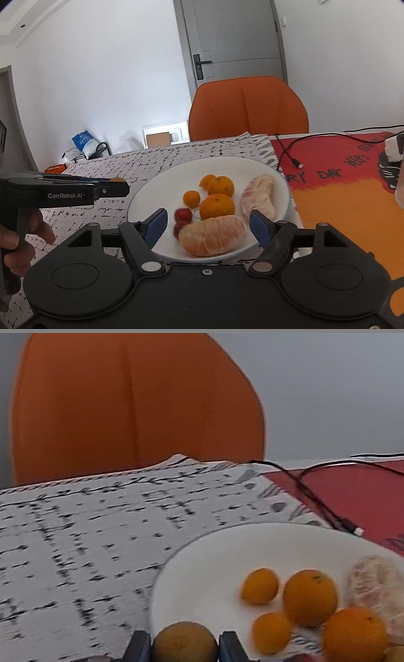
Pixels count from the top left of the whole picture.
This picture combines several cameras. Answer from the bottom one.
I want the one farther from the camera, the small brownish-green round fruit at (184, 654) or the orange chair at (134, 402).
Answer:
The more distant is the orange chair.
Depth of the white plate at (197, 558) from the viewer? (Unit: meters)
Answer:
Roughly 0.278 meters.
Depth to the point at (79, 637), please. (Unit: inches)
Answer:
About 9.6 inches.
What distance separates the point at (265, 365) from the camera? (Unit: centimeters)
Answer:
I'd say 120.2 centimeters.
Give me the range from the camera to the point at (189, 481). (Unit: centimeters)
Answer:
The camera is 46.5 centimeters from the point at (189, 481).
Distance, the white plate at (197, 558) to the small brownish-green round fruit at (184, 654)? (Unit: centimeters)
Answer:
Somewhere around 14.9 centimeters.
